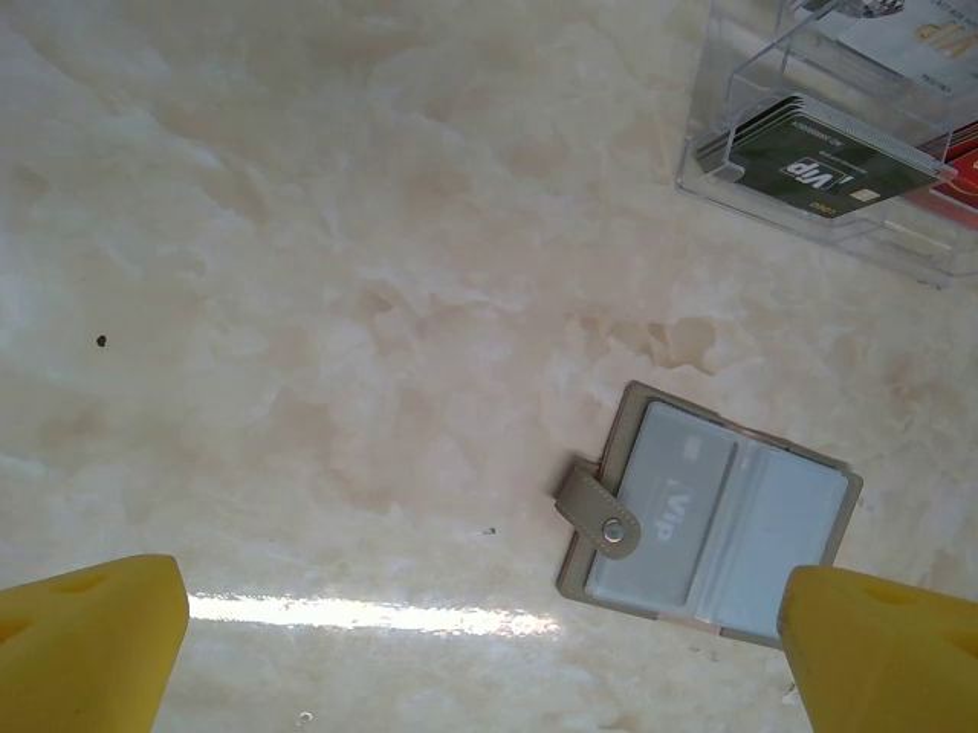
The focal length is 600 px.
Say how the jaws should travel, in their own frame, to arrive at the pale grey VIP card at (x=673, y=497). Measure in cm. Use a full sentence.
It's 9.0 cm to the right, 10.7 cm down and 16.2 cm forward in the gripper's frame.
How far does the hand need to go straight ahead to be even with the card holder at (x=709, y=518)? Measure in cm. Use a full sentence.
To be level with the card holder at (x=709, y=518), the gripper must still advance 16.3 cm.
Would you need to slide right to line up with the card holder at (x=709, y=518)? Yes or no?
Yes
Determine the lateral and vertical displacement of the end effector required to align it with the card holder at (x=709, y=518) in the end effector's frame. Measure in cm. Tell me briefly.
Go 11.1 cm to the right and 12.1 cm down.
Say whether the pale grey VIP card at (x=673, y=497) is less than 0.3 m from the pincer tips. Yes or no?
Yes
